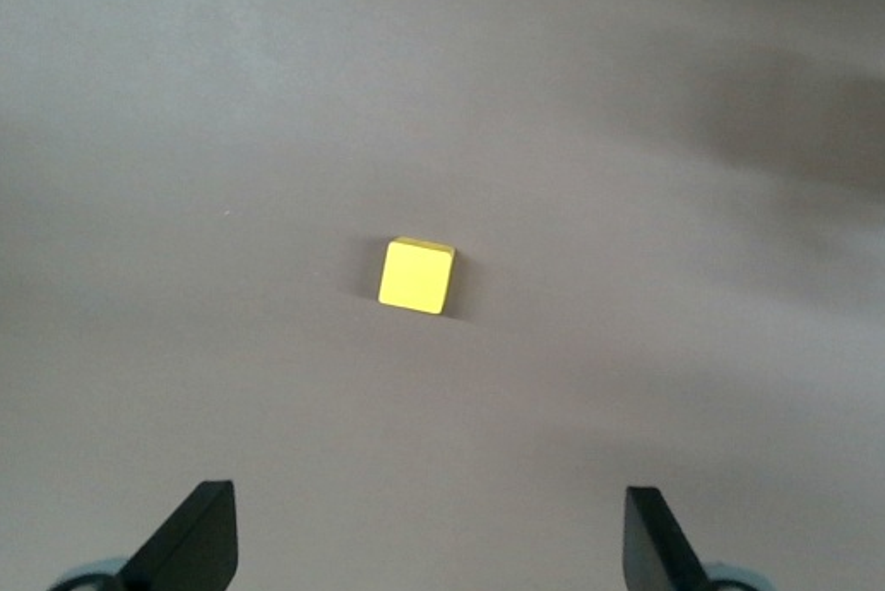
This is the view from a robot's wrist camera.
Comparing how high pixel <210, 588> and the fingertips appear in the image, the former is lower.
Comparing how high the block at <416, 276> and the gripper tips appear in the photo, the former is higher.
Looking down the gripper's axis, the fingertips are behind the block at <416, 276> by 357 mm.
